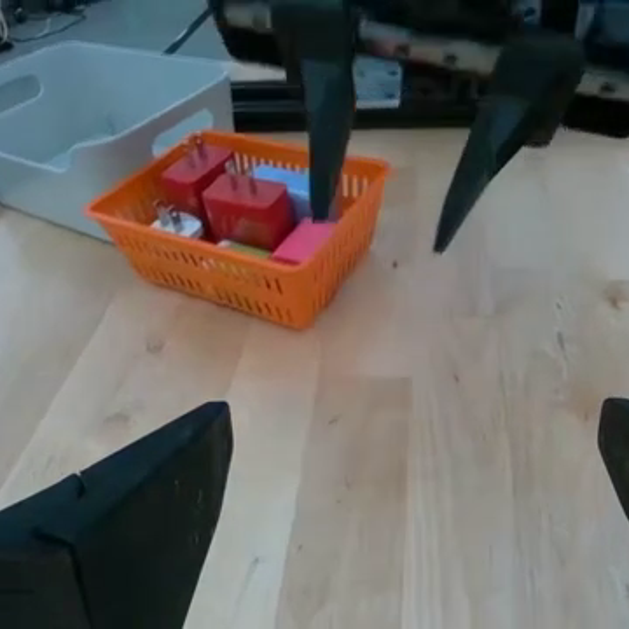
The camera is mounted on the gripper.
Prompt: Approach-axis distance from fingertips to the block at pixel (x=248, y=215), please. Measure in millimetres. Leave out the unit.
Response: 228

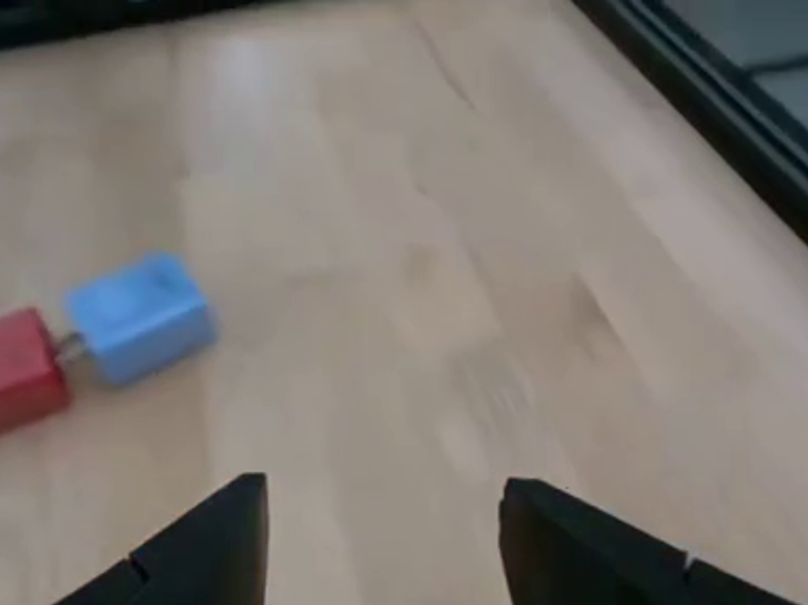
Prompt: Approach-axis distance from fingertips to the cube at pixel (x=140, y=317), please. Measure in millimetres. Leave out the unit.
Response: 195

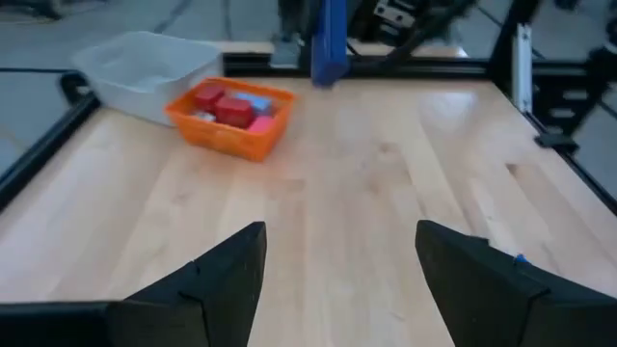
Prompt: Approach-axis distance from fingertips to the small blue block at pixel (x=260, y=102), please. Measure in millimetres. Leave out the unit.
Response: 360

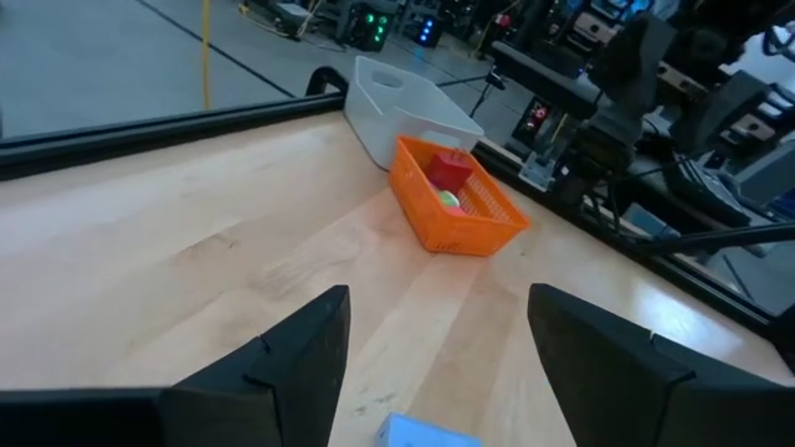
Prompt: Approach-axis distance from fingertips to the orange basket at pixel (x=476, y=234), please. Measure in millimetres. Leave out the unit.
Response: 278

